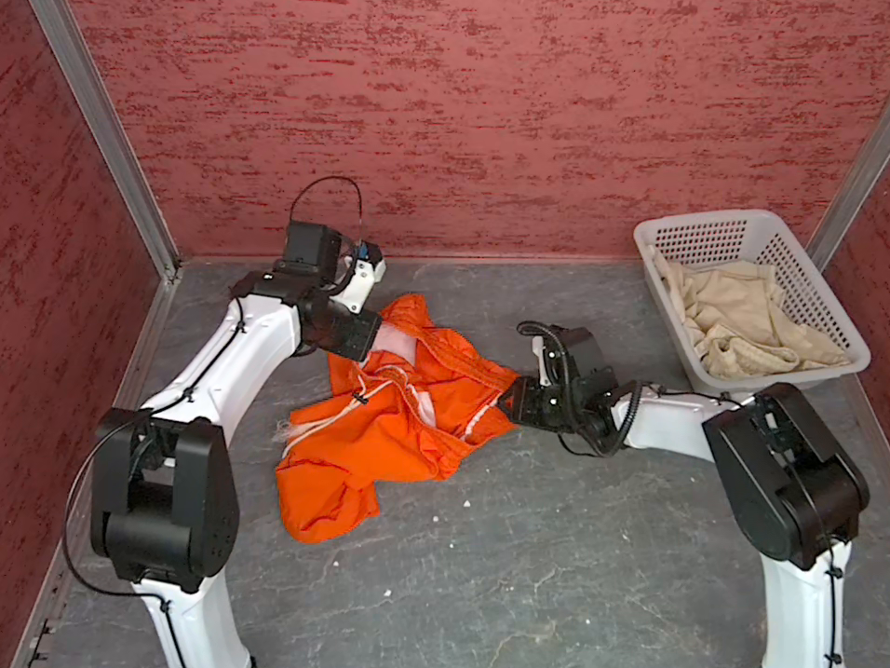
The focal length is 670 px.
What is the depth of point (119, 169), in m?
1.076
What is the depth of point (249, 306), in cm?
64.3
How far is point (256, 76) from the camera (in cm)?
98.5
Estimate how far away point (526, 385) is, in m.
0.926
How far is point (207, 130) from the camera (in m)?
1.062
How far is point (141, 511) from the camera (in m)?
0.509
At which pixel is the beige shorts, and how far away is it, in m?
(733, 316), 1.109 m
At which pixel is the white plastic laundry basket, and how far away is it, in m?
(745, 306), 1.112 m
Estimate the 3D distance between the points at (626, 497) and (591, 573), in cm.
12.1
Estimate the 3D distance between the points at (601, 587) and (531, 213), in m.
0.624
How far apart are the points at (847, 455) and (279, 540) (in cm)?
68.6
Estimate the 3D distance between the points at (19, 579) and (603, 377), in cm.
78.8
